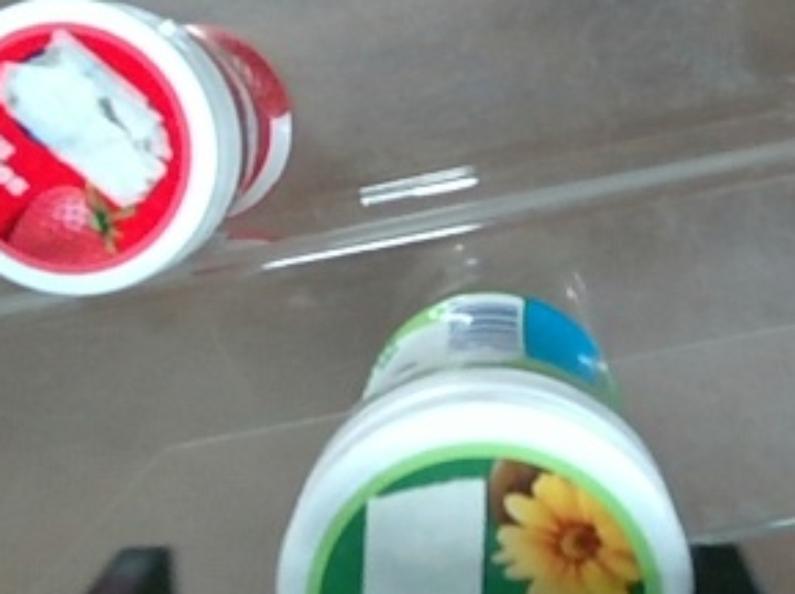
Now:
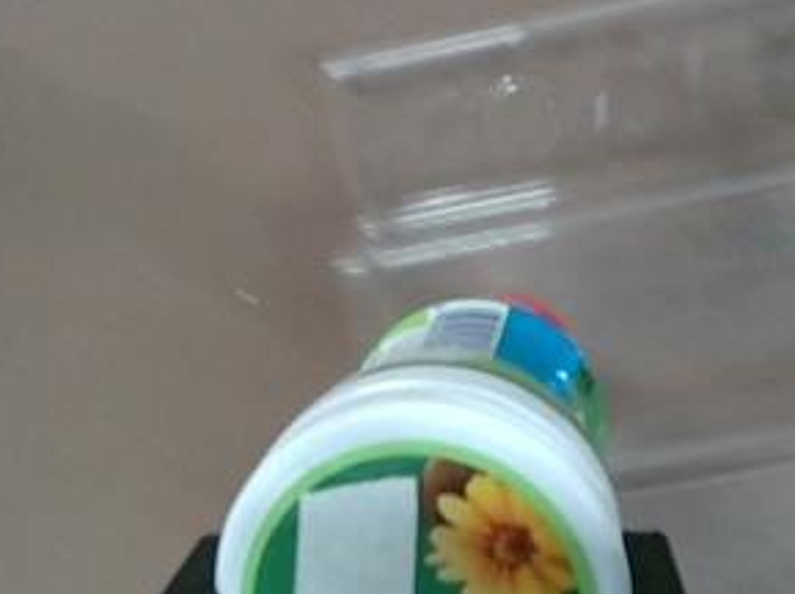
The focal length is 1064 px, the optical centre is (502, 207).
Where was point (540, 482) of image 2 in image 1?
moved
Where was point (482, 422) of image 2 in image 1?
moved
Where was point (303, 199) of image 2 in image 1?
out of view
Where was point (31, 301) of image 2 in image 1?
out of view
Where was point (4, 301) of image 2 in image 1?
out of view
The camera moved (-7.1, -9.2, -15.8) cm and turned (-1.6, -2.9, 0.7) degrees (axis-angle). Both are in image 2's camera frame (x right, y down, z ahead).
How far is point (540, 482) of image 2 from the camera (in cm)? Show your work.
Same point in image 1: it moved, so can't triangulate
Depth by eye ≈ 13.2 cm
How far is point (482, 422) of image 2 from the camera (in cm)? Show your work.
Same point in image 1: it moved, so can't triangulate
Depth by eye ≈ 13.4 cm
